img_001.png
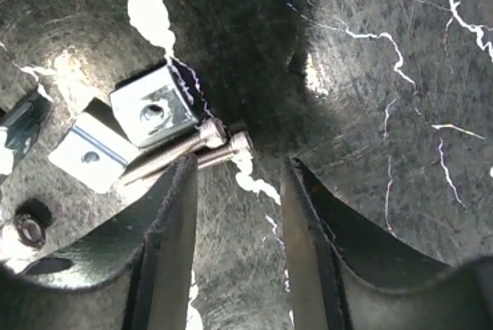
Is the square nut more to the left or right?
left
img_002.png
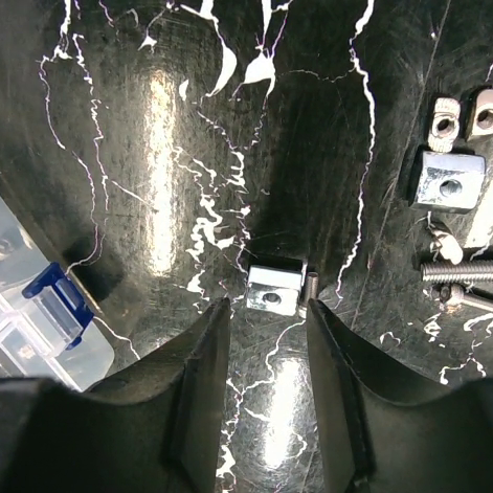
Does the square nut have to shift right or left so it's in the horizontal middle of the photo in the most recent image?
left
